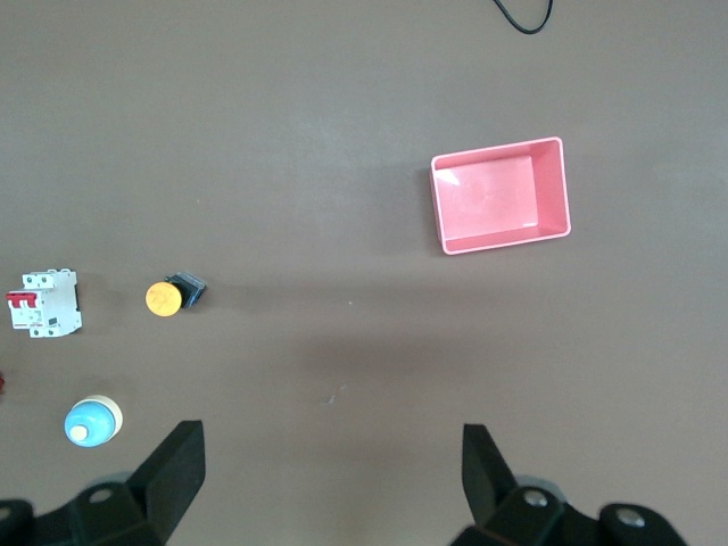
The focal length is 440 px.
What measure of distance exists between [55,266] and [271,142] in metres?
0.32

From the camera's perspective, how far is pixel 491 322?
1.877 feet

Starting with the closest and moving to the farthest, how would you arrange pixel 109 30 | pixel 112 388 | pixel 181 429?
pixel 181 429, pixel 109 30, pixel 112 388

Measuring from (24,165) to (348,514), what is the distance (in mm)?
620

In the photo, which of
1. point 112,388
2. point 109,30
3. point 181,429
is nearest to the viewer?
point 181,429

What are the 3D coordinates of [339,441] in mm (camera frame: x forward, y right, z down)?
(595, -37, 226)

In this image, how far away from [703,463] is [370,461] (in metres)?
0.46

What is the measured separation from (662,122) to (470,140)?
23.8 cm

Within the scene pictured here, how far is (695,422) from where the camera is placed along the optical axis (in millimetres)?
593

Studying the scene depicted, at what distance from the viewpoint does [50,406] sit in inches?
23.07

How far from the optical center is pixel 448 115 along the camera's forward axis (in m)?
0.54

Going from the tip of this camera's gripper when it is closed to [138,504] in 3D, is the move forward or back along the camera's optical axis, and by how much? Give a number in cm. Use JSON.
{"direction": "back", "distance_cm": 5.9}

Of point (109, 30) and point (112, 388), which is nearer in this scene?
point (109, 30)

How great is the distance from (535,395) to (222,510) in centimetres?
45.9

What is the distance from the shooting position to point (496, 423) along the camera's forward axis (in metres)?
0.59

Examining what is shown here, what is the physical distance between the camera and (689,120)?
1.760 feet

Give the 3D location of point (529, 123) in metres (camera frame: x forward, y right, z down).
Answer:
(0.536, 0.199, -0.185)

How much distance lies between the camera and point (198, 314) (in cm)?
56.9

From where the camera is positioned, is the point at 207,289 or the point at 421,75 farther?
the point at 207,289

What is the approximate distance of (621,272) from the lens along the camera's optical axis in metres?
0.56

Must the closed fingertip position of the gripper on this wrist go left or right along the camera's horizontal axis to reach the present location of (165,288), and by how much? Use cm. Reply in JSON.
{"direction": "left", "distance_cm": 21.3}

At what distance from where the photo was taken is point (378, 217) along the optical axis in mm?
552

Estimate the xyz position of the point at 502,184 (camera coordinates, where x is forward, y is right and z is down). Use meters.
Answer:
(0.544, 0.167, -0.111)

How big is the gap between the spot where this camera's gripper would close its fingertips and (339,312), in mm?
407

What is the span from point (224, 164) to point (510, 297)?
397 mm

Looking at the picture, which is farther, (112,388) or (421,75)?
(112,388)

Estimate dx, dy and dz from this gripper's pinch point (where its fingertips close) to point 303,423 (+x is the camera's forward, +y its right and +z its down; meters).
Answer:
(0.427, -0.075, 0.141)
